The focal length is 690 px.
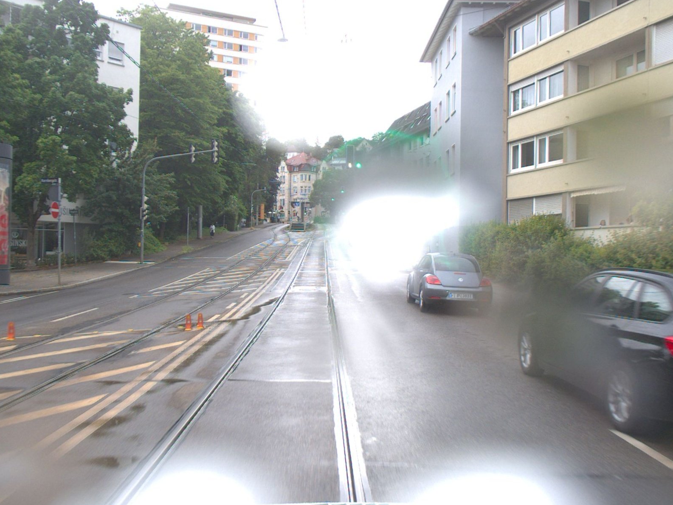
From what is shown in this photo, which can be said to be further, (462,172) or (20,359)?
(462,172)

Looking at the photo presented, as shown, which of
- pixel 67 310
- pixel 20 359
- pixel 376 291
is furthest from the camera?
pixel 376 291

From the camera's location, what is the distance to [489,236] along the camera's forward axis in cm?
2938

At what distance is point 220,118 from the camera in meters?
66.3

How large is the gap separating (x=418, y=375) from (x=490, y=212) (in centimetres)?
2944

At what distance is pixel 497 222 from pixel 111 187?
23.2 metres

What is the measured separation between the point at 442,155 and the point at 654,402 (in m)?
37.6

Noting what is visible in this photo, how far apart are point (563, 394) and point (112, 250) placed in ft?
116

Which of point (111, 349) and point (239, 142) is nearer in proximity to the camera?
point (111, 349)

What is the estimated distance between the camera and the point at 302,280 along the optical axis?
90.1 ft

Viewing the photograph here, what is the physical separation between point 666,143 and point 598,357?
20620 millimetres

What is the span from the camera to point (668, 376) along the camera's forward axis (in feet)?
18.7

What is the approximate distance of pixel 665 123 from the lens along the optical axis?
25642 mm

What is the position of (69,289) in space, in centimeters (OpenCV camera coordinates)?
(-945, 125, 2420)

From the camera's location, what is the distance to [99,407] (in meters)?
6.68

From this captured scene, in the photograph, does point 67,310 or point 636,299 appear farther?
point 67,310

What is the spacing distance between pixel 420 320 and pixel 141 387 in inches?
334

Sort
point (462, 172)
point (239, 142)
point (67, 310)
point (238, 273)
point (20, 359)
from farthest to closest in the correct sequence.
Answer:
point (239, 142) → point (462, 172) → point (238, 273) → point (67, 310) → point (20, 359)

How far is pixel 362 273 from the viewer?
31364 millimetres

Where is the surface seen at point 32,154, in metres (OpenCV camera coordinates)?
(-15.32, -4.71, 34.43)

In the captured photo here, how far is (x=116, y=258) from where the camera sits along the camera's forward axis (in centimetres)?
4000

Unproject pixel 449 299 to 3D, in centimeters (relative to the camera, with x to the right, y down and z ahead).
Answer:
(279, 110, 1699)

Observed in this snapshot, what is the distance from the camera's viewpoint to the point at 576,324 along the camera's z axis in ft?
24.7
